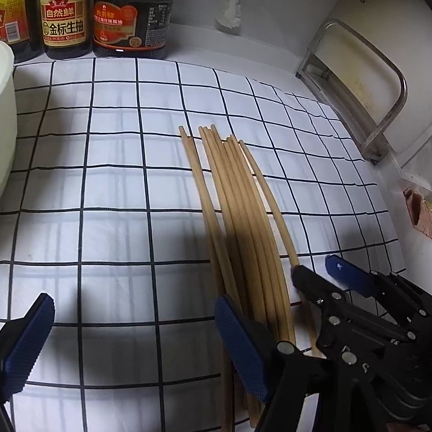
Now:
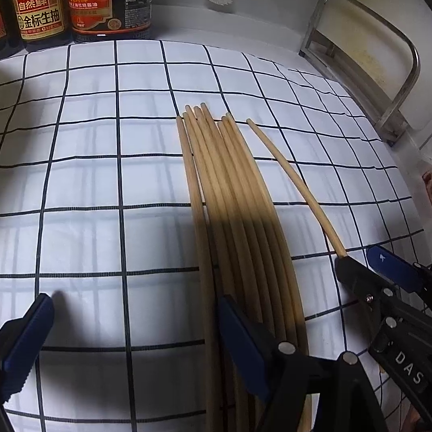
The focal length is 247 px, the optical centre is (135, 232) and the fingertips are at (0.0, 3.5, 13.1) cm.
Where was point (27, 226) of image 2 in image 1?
[68, 222]
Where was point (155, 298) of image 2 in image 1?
[177, 283]
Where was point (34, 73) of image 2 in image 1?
[61, 82]
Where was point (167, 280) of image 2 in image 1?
[186, 269]
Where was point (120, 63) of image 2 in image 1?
[140, 81]
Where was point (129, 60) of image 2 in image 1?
[148, 79]
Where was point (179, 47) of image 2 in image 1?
[192, 70]
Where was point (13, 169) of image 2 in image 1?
[50, 171]
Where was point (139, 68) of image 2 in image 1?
[158, 87]
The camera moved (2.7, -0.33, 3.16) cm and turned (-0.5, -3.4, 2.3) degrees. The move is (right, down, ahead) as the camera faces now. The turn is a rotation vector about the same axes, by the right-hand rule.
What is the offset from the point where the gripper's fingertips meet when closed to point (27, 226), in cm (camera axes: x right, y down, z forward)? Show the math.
Match in image 1: (68, 222)
Lens distortion: too large to triangulate
Depth by eye ≈ 13.5 cm
Right of the camera ≈ -6.3 cm
Down from the camera ≈ -0.3 cm
Offset = (right, down, depth) - fingertips = (-6.3, -0.3, 13.5) - (0.0, 3.5, 13.1) = (-6.3, -3.8, 0.4) cm
Is that point where the fingertips would close? no
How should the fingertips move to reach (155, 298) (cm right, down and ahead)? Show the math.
Match in image 1: (177, 283)
Lens distortion: small
Without the rotation = (177, 283) rotated by (0.5, 3.4, -2.3) degrees = (194, 279)
Parallax in x = 194 - 155 = 39 px
Pixels from centre = 194 - 135 = 59 px
Depth = (focal length * move right - pixels from centre * move ahead) / parallax = (247 * 2.7 - 59 * 3.16) / 39 = (666.9 - 186.44) / 39 = 480.46 / 39 = 12.3 cm
Right of the camera ≈ 1.1 cm
Down from the camera ≈ 3.4 cm
Offset = (right, down, depth) - fingertips = (1.1, 3.4, 12.3) - (0.0, 3.5, 13.1) = (1.1, -0.1, -0.8) cm
Is that point where the fingertips would close? yes
